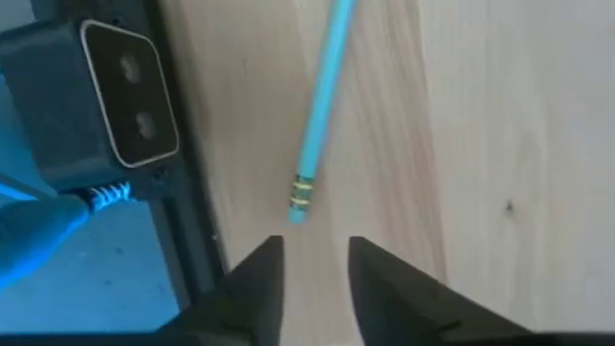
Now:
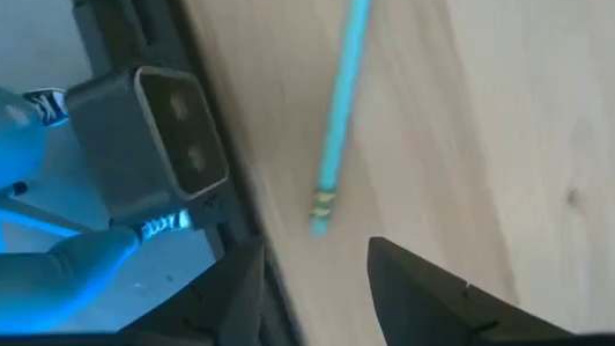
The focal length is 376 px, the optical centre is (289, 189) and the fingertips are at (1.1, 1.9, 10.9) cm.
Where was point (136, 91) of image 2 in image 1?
[82, 44]
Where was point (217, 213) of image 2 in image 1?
[165, 187]
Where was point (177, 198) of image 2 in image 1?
[118, 166]
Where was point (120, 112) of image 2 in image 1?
[59, 66]
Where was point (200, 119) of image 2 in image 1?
[155, 85]
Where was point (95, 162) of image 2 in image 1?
[26, 117]
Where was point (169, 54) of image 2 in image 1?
[128, 14]
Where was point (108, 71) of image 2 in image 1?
[51, 18]
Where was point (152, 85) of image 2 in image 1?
[98, 39]
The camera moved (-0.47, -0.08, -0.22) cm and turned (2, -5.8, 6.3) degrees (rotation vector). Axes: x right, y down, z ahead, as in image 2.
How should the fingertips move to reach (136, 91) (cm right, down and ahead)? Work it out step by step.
In image 1: (82, 44)
Lens distortion: small, but there's too little parallax to triangulate reliably
Depth by eye ≈ 10.3 cm
Right of the camera = (x - centre x) · depth / focal length = (136 - 289) · 10.3 / 376 = -4.2 cm
Down from the camera = (y - centre y) · depth / focal length = (91 - 189) · 10.3 / 376 = -2.7 cm
From the fingertips = (right, down, depth) - fingertips = (-4.2, -2.7, 10.3) - (1.1, 1.9, 10.9) = (-5.3, -4.6, -0.6) cm
Would closing now pinch that exact spot? no
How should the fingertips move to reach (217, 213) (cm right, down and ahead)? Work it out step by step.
In image 1: (165, 187)
Lens distortion: small, but there's too little parallax to triangulate reliably
Depth by eye ≈ 16.1 cm
Right of the camera = (x - centre x) · depth / focal length = (217 - 289) · 16.1 / 376 = -3.1 cm
Down from the camera = (y - centre y) · depth / focal length = (213 - 189) · 16.1 / 376 = 1.0 cm
From the fingertips = (right, down, depth) - fingertips = (-3.1, 1.0, 16.1) - (1.1, 1.9, 10.9) = (-4.2, -0.9, 5.2) cm
Would closing now pinch that exact spot? no
